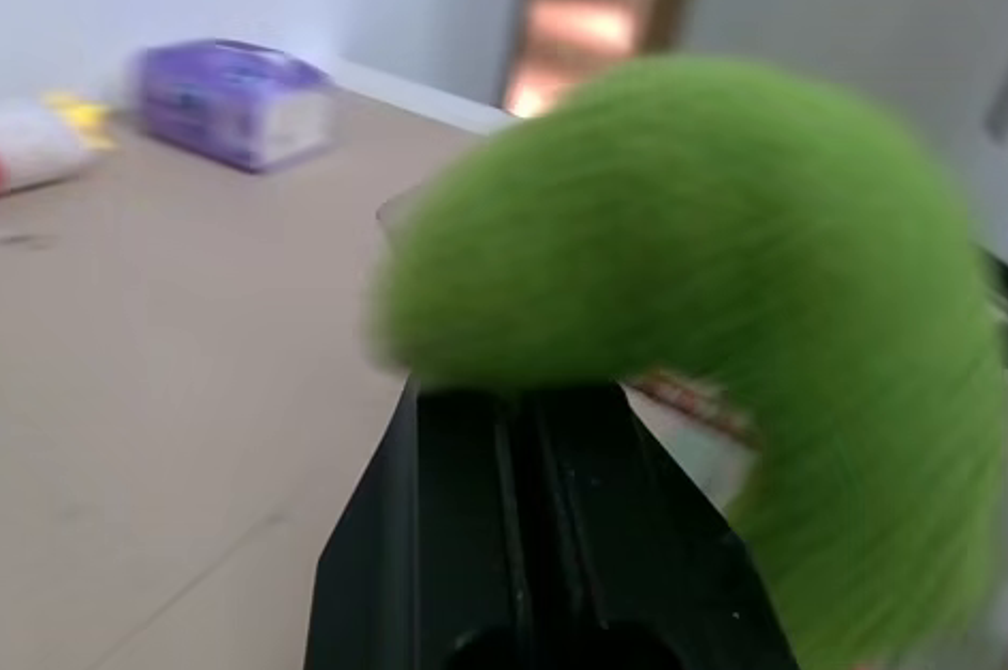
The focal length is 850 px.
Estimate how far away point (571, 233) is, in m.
0.07
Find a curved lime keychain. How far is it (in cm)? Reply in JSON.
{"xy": [742, 282], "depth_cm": 6.7}
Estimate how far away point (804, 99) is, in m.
0.07
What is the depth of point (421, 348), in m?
0.08
